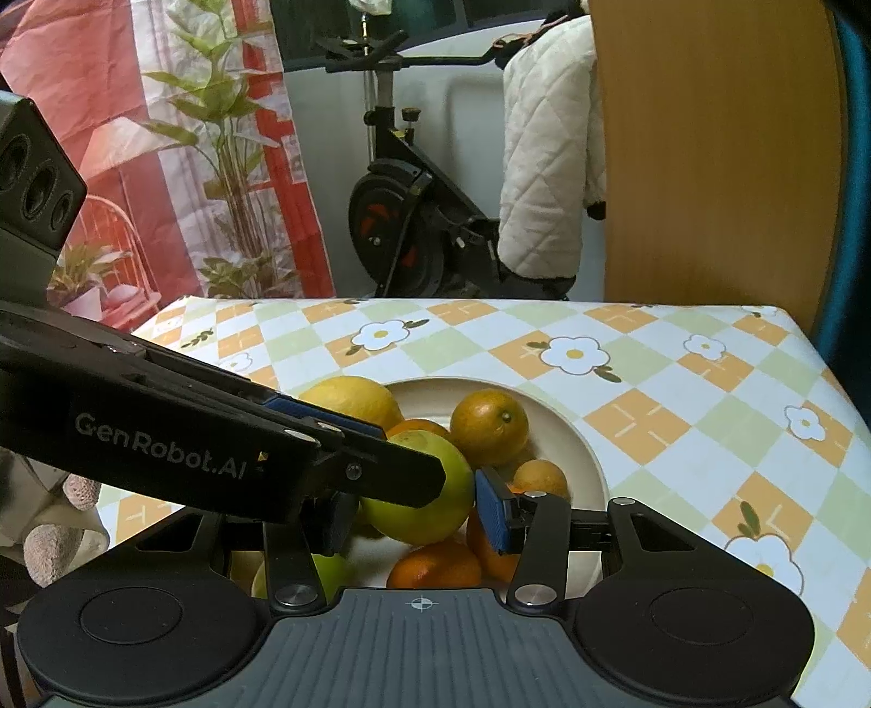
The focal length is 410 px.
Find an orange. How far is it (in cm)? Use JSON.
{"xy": [488, 423], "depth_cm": 20.2}
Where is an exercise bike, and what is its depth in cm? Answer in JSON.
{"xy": [422, 239], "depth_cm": 116.9}
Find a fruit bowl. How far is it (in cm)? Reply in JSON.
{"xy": [434, 396], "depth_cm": 26.2}
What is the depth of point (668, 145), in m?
0.338
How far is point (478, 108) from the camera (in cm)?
108.1
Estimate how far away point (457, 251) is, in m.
1.149
